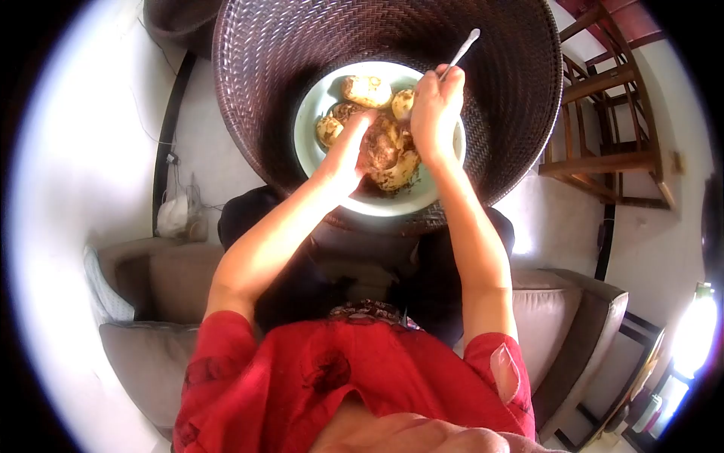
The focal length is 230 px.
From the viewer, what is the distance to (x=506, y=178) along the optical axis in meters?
0.412

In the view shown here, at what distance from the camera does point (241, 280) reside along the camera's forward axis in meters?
0.274

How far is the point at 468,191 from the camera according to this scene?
0.915ft

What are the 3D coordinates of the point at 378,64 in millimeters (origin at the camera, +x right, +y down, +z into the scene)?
(19, -304, 346)

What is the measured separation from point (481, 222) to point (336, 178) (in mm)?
200

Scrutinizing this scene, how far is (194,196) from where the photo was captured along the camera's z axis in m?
0.760

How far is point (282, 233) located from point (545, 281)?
818mm

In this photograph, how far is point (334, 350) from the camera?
0.266 metres

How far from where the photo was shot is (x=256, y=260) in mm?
280

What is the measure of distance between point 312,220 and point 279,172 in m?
0.158

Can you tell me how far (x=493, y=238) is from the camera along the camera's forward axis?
293mm

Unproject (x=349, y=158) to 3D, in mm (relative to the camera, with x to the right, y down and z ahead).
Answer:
(-22, -92, 285)

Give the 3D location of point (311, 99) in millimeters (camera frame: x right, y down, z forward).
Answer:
(-94, -221, 337)

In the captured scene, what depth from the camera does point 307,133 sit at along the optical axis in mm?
351

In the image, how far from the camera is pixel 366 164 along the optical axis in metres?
0.291

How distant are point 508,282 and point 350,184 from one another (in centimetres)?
27.9

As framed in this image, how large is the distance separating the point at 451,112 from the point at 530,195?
924 millimetres
